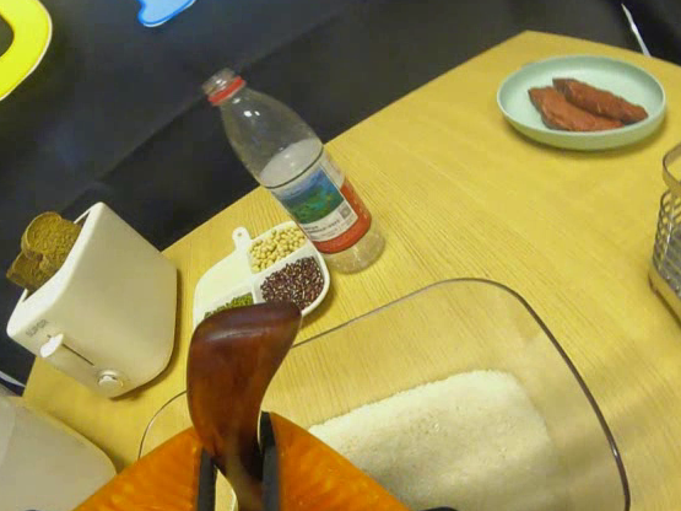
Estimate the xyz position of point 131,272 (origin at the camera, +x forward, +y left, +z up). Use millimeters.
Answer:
(401, 233, -22)

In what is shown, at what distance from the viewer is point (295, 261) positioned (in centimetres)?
41.5

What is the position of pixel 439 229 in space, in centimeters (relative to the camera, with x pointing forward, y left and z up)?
(37.1, -9.7, 2.8)

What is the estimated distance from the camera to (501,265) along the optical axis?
0.308m

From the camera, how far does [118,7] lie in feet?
1.529

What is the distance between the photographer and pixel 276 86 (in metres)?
0.625

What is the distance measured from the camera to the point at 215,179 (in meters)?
0.694

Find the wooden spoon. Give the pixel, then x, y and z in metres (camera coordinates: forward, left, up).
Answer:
(232, 385), at (0.097, 0.027, -0.039)

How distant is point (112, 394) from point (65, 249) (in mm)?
202

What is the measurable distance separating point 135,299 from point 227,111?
24.7 centimetres

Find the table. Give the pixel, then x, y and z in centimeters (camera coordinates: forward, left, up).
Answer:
[527,213], at (32.9, -17.3, 4.2)

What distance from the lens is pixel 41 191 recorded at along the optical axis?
587 mm

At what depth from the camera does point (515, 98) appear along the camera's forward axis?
0.411 meters

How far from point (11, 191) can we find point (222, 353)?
0.777 m

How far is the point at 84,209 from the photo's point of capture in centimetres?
63.9

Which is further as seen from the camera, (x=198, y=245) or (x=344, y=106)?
(x=344, y=106)

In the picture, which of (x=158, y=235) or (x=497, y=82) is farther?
(x=158, y=235)

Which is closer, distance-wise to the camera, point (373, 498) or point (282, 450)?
point (373, 498)

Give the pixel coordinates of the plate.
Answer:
(582, 102)

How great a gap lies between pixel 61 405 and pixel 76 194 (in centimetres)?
45.1
